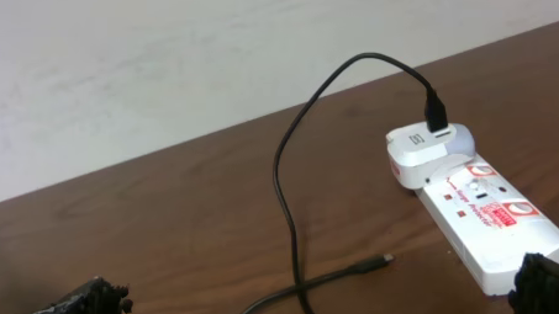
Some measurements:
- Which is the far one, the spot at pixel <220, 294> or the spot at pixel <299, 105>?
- Between the spot at pixel <299, 105> and the spot at pixel <220, 294>, the one that lies farther from the camera is the spot at pixel <299, 105>.
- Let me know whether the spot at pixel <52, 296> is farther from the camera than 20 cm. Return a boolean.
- true
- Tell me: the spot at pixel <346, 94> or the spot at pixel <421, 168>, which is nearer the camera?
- Depth-wise, of the spot at pixel <346, 94> and the spot at pixel <421, 168>, the nearer is the spot at pixel <421, 168>.
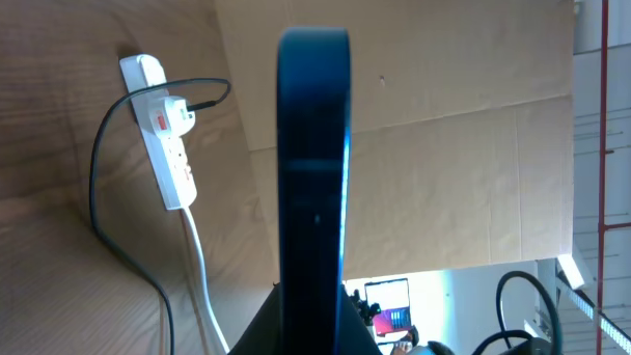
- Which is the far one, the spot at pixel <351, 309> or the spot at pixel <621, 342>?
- Between the spot at pixel <621, 342> and the spot at pixel <351, 309>, the one that lies farther from the camera is the spot at pixel <621, 342>.
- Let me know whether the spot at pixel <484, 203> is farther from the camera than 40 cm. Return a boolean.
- true
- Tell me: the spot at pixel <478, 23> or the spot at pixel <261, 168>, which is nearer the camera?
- Depth-wise, of the spot at pixel <478, 23> and the spot at pixel <261, 168>, the nearer is the spot at pixel <478, 23>.
